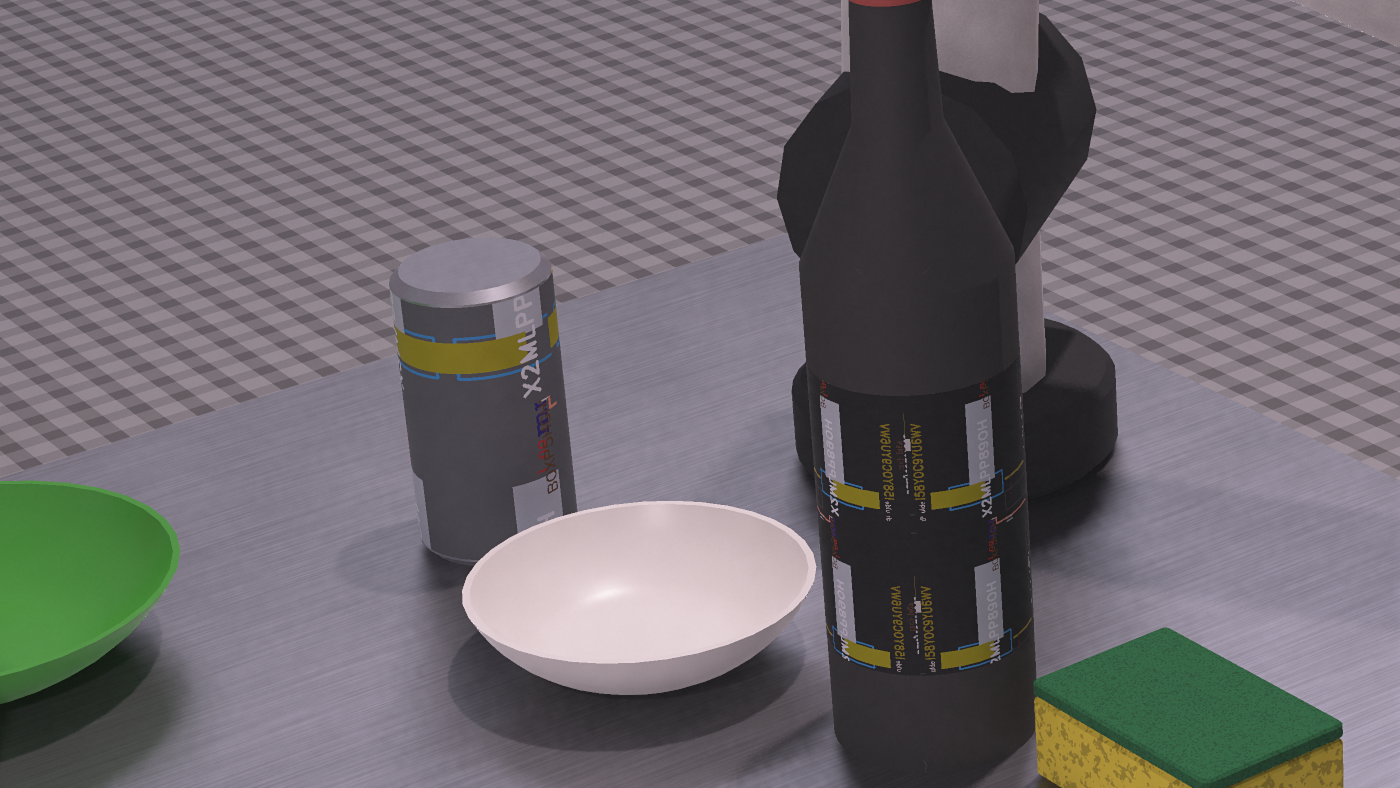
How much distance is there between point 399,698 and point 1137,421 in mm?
366

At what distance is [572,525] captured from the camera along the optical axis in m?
1.531

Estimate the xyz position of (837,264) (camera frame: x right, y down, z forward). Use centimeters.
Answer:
(4.7, -4.5, 132.2)

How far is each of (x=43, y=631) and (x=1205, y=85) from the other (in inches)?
97.54

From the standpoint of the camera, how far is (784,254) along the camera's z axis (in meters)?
1.856

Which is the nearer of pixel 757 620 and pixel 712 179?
pixel 757 620

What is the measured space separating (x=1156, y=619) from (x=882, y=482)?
187 millimetres

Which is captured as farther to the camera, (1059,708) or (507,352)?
(507,352)

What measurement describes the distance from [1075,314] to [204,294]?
81.7 centimetres

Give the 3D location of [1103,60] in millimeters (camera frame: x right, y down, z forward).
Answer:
(416, -344, 3953)

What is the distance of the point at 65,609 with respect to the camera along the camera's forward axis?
5.110 feet

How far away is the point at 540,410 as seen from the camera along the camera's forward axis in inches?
61.00

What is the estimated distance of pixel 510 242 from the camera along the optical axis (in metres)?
1.566

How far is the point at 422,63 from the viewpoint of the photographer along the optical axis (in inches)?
162.23

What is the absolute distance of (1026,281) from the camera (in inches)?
62.42

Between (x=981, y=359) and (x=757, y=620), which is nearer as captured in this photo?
(x=981, y=359)

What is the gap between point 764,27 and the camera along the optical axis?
13.575ft
